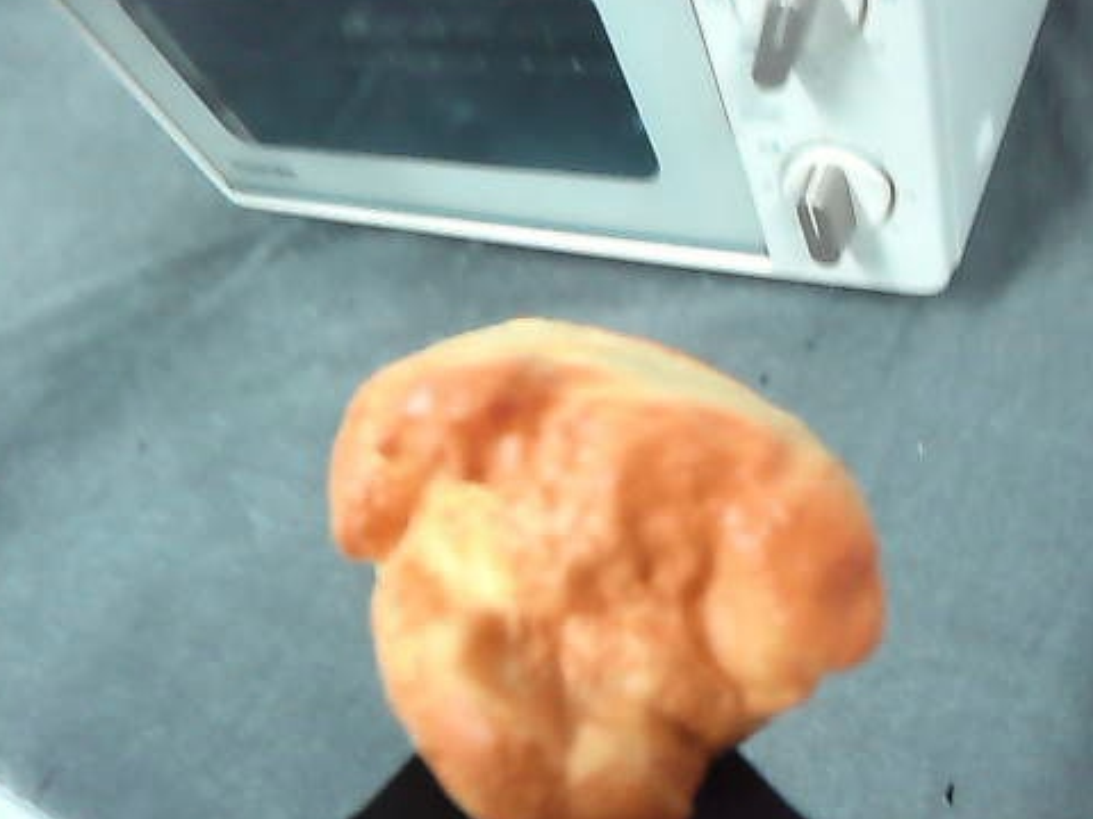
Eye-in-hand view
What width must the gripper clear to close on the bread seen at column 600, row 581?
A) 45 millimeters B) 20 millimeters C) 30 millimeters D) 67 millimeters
A
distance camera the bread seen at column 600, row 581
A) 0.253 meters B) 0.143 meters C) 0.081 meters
C
